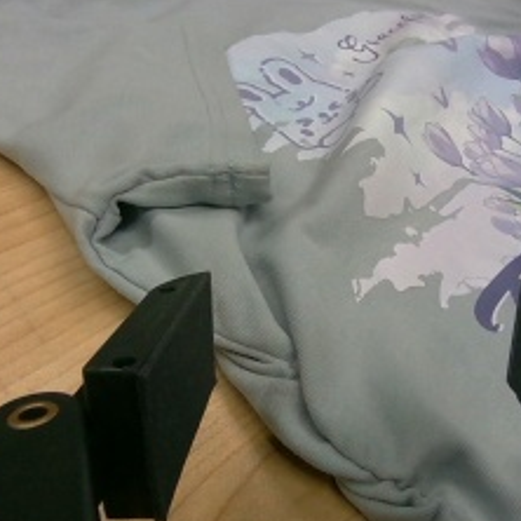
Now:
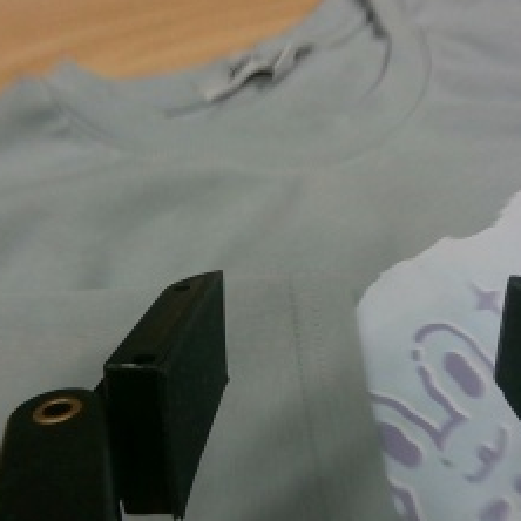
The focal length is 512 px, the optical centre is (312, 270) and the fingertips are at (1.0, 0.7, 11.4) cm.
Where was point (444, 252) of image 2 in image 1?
[283, 36]
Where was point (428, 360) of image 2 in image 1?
[269, 71]
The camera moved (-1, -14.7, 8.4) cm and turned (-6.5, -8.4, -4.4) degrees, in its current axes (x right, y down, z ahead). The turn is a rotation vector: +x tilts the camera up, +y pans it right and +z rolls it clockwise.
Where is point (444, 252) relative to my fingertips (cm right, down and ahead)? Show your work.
Same point in image 1: (283, 36)
Lens distortion: small
Corrected for the turn = (283, 36) rotated by (6.5, 8.4, 4.4) degrees = (380, -39)
Parallax in y = -39 - 252 = -291 px
Pixels from centre = -39 - 270 = -309 px
Depth = (focal length × move down - pixels from centre × move ahead) / parallax = (512 × (-14.7) - (-309) × 8.4) / (-291) = (-7526.4 - (-2595.6)) / (-291) = -4930.8 / (-291) = 16.9 cm
Right of the camera = (x - centre x) × depth / focal length = (444 - 312) × 16.9 / 512 = 4.4 cm
Down from the camera = (y - centre y) × depth / focal length = (252 - 270) × 16.9 / 512 = -0.6 cm
Offset = (right, down, depth) - fingertips = (4.4, -0.6, 16.9) - (1.0, 0.7, 11.4) = (3.4, -1.3, 5.5) cm
Would the fingertips close on that exact spot? no
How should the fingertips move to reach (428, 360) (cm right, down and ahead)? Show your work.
Same point in image 1: (269, 71)
Lens distortion: small
Corrected for the turn = (269, 71) rotated by (6.5, 8.4, 4.4) degrees = (362, 1)
Parallax in y = 1 - 360 = -359 px
Pixels from centre = 1 - 270 = -269 px
Depth = (focal length × move down - pixels from centre × move ahead) / parallax = (512 × (-14.7) - (-269) × 8.4) / (-359) = (-7526.4 - (-2259.6)) / (-359) = -5266.8 / (-359) = 14.7 cm
Right of the camera = (x - centre x) × depth / focal length = (428 - 312) × 14.7 / 512 = 3.3 cm
Down from the camera = (y - centre y) × depth / focal length = (360 - 270) × 14.7 / 512 = 2.6 cm
Offset = (right, down, depth) - fingertips = (3.3, 2.6, 14.7) - (1.0, 0.7, 11.4) = (2.3, 1.9, 3.3) cm
Would the fingertips close on that exact spot? no
